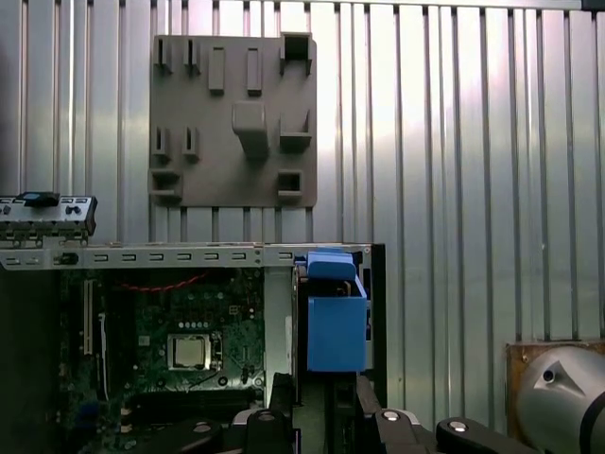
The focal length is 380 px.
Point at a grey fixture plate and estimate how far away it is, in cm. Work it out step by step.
Location: (219, 153)
Edge pixels: (233, 37), (233, 205)
Apparent size = 205 - 37 = 168 px
Physical size ~ 21.4 cm
Depth = focal length * physical size / apparent size = 380 * 21.4 / 168 = 48.4 cm
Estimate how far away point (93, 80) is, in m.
0.469
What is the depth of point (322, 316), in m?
0.125
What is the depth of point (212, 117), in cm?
46.8
